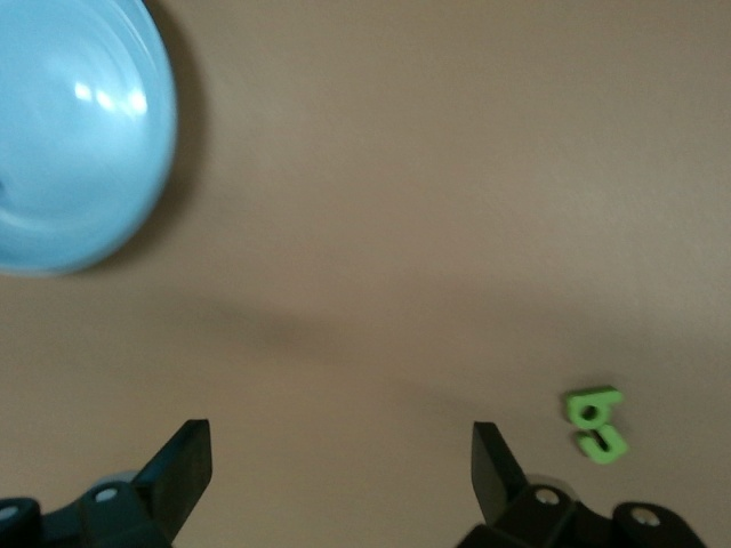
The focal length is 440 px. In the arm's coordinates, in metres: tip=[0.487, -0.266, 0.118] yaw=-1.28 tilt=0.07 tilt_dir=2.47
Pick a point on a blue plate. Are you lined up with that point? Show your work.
Blue plate: at (87, 86)
Going straight down, the gripper lands at: (364, 348)
Offset right in the image ≈ -0.168 m
Offset up in the image ≈ 0.169 m
Image right, in the arm's axes = (cos(yaw), sin(yaw)) = (cos(-1.28), sin(-1.28)) = (0.287, -0.958)
Image up, in the arm's axes = (-sin(yaw), cos(yaw)) = (0.958, 0.287)
Move = offset right · image right + offset up · image up = -0.168 · (0.287, -0.958) + 0.169 · (0.958, 0.287) = (0.114, 0.209) m
New position = tip + move = (0.487, -0.266) + (0.114, 0.209) = (0.601, -0.057) m
Length of the move = √(0.114² + 0.209²) = 0.238 m
Lined up (within 0.02 m)? 0.238 ≥ 0.02, so no
